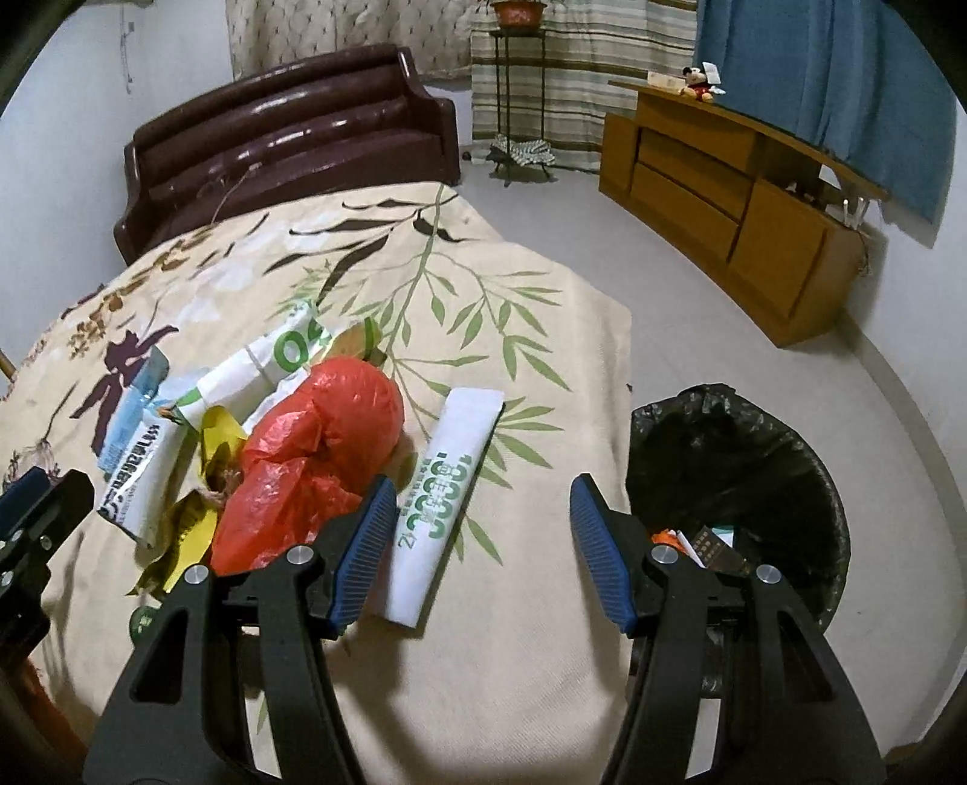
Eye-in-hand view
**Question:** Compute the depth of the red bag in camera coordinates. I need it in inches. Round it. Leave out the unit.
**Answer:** 4

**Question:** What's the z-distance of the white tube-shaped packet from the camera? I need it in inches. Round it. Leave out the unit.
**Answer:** 5

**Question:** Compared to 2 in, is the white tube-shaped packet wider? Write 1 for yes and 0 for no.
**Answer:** 0

